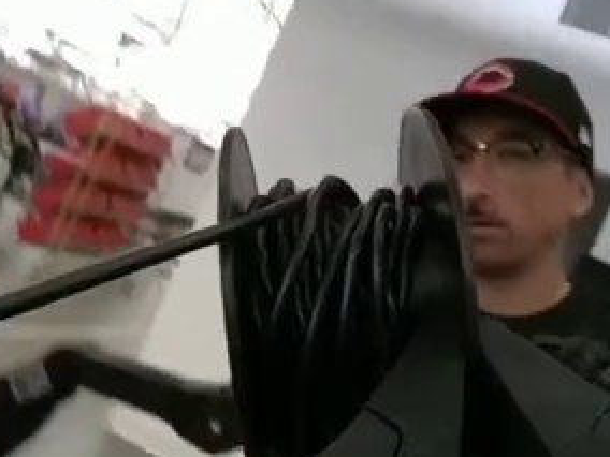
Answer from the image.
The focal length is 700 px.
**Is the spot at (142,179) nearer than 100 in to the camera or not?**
no

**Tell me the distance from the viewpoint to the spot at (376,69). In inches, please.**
about 135.8 in

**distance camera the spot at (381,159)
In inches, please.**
about 132.6 in

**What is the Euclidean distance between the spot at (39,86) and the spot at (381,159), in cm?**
about 230.8 cm

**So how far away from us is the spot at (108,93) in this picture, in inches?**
about 171.1 in

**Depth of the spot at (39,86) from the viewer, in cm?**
about 444.4 cm

